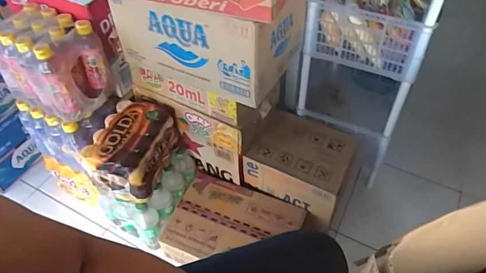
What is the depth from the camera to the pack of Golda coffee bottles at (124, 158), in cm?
91.7
